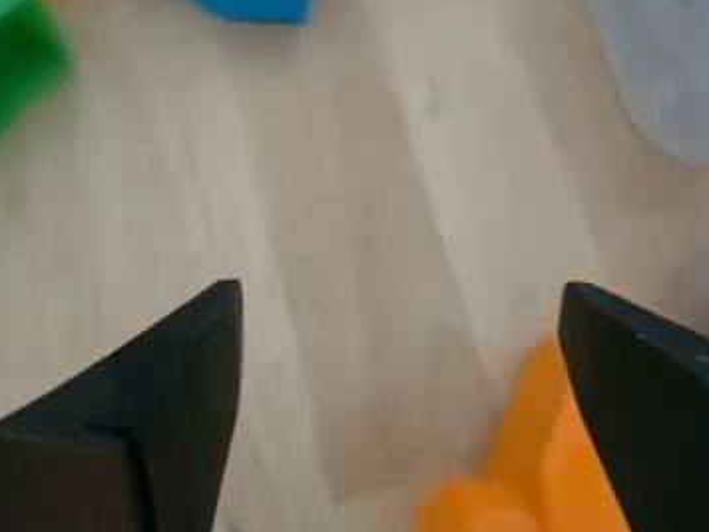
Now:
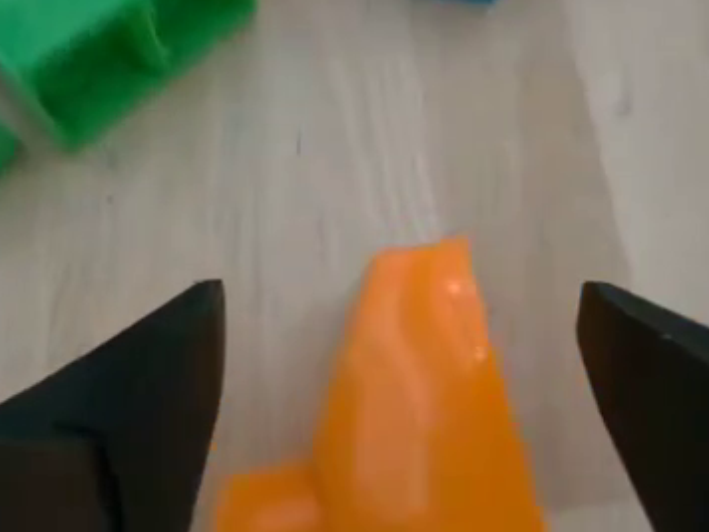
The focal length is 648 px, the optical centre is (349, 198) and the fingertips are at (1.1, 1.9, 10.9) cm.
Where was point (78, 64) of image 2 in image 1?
out of view
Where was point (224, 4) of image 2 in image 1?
[38, 59]
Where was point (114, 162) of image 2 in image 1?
out of view
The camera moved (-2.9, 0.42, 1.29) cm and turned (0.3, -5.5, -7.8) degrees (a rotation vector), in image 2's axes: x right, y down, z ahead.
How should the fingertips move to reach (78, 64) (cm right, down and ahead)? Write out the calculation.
Same point in image 1: out of view, so can't triangulate
Depth by eye: about 14.9 cm
Right of the camera = (x - centre x) * depth / focal length = (78 - 349) * 14.9 / 648 = -6.2 cm
Down from the camera = (y - centre y) * depth / focal length = (64 - 198) * 14.9 / 648 = -3.1 cm
Offset = (right, down, depth) - fingertips = (-6.2, -3.1, 14.9) - (1.1, 1.9, 10.9) = (-7.3, -5.0, 4.0) cm
Is that point where the fingertips would close? no
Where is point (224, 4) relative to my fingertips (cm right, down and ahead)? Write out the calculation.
Same point in image 1: (38, 59)
Lens distortion: small
Corrected for the turn = (38, 59) rotated by (-0.3, 5.5, 7.8) degrees = (132, 33)
Shift in x = 132 - 224 = -92 px
Pixels from centre = 132 - 349 = -217 px
Depth = (focal length * move right - pixels from centre * move ahead) / shift = (648 * (-2.9) - (-217) * 1.29) / (-92) = (-1879.2 - (-279.93)) / (-92) = -1599.27 / (-92) = 17.4 cm
Right of the camera = (x - centre x) * depth / focal length = (224 - 349) * 17.4 / 648 = -3.4 cm
Down from the camera = (y - centre y) * depth / focal length = (4 - 198) * 17.4 / 648 = -5.2 cm
Offset = (right, down, depth) - fingertips = (-3.4, -5.2, 17.4) - (1.1, 1.9, 10.9) = (-4.5, -7.1, 6.5) cm
Is that point where the fingertips would close? no
